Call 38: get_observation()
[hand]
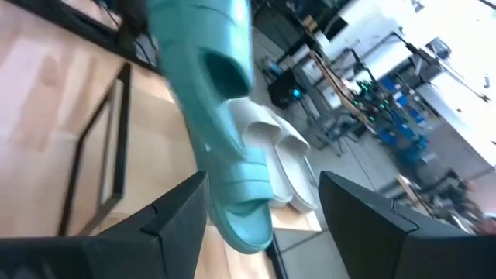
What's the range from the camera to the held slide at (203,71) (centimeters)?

It's about 14.6 centimetres away.

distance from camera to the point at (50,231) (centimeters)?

I'd say 32.0 centimetres.

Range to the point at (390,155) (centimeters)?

Looks like 511.1 centimetres.

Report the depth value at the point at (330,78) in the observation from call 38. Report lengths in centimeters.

375.3 centimetres or so.

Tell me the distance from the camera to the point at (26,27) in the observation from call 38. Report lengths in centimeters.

48.7 centimetres, roughly.

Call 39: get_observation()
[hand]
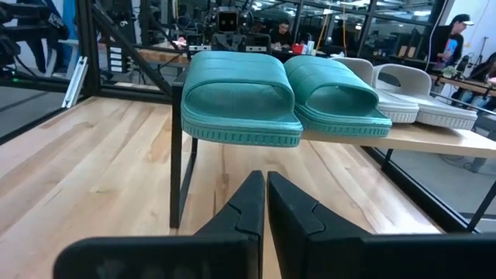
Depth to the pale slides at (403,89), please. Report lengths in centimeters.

I'd say 42.7 centimetres.

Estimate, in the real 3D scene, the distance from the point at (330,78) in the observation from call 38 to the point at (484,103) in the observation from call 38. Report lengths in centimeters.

Straight line: 273.5 centimetres.

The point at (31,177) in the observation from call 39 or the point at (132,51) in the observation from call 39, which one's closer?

The point at (31,177) in the observation from call 39 is closer.

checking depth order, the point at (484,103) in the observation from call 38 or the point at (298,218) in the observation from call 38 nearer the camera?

The point at (298,218) in the observation from call 38 is closest.

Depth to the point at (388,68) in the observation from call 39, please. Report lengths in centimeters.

I'd estimate 41.9 centimetres.

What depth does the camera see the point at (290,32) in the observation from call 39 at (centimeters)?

The camera is 464.6 centimetres from the point at (290,32) in the observation from call 39.

